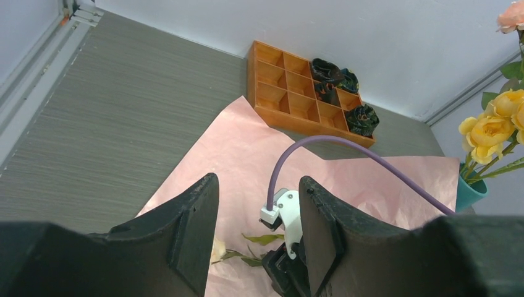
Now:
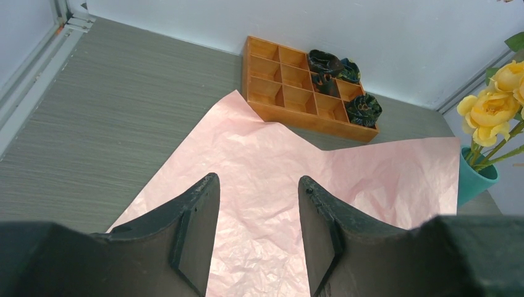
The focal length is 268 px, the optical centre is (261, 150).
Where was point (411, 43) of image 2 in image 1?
[407, 58]
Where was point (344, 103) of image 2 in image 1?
[344, 112]
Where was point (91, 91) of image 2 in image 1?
[101, 87]
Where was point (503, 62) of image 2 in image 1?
[487, 82]
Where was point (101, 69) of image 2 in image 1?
[110, 65]
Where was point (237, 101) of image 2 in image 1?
[244, 107]
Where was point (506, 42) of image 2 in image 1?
[500, 69]
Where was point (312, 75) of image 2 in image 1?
[315, 83]
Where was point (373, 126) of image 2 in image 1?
[370, 136]
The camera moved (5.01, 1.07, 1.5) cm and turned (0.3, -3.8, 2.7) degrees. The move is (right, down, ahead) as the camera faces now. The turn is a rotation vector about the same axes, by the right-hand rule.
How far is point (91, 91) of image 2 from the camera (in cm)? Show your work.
Match in image 1: (101, 87)
Lens distortion: small
Corrected for the turn = (101, 87) rotated by (-0.3, 3.8, -2.7) degrees = (122, 98)
Disparity in x = 122 - 91 = 31 px
Pixels from centre = 122 - 261 = -139 px
Depth = (focal length * move right - pixels from centre * move ahead) / disparity = (268 * 5.01 - (-139) * 1.5) / 31 = (1342.68 - (-208.5)) / 31 = 1551.18 / 31 = 50.0 cm
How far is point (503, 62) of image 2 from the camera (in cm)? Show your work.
Match in image 1: (487, 82)
Lens distortion: small
Corrected for the turn = (487, 82) rotated by (-0.3, 3.8, -2.7) degrees = (515, 68)
Disparity in x = 515 - 503 = 12 px
Pixels from centre = 515 - 261 = 254 px
Depth = (focal length * move right - pixels from centre * move ahead) / disparity = (268 * 5.01 - 254 * 1.5) / 12 = (1342.68 - 381) / 12 = 961.68 / 12 = 80.1 cm
